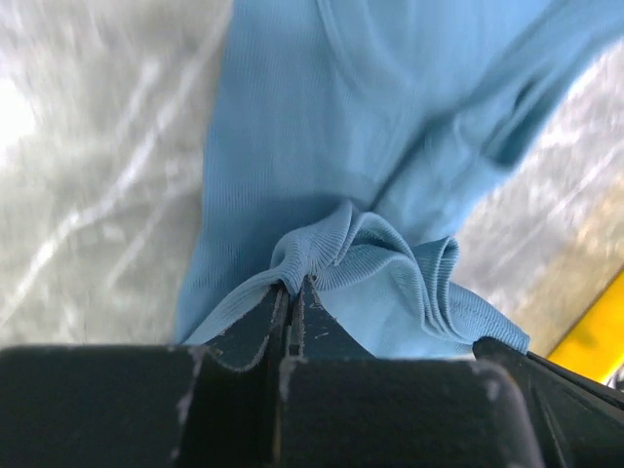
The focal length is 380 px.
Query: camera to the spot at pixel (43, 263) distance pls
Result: 6.6 in.
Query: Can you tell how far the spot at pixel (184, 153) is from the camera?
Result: 6.6 in.
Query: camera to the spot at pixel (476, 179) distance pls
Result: 9.0 in.
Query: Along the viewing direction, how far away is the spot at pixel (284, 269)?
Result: 5.7 in.
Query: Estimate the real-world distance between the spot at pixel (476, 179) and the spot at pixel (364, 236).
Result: 3.5 in.
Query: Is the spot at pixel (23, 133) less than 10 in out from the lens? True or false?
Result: True.
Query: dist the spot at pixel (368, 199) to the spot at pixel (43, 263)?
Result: 6.4 in.
